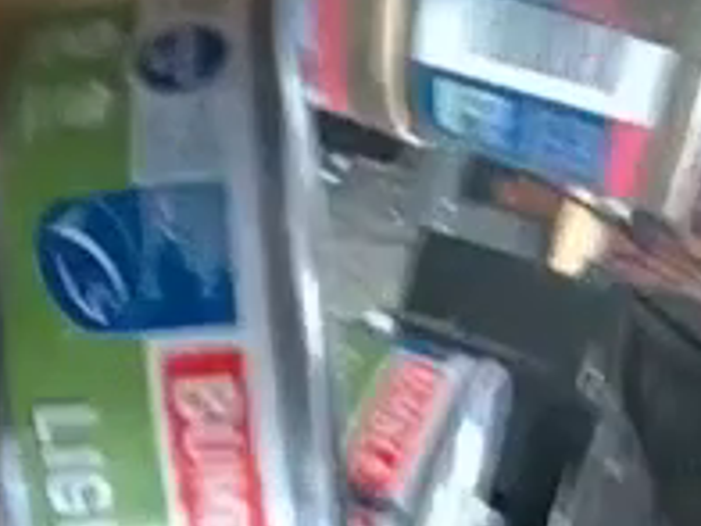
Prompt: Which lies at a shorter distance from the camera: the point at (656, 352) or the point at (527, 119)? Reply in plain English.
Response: It looks like the point at (656, 352) is nearer.

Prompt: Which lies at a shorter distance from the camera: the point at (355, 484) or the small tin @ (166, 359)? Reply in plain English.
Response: It looks like the small tin @ (166, 359) is nearer.

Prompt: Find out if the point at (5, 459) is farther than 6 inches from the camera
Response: No.

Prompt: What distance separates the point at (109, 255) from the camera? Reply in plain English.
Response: It's 4.3 inches away.

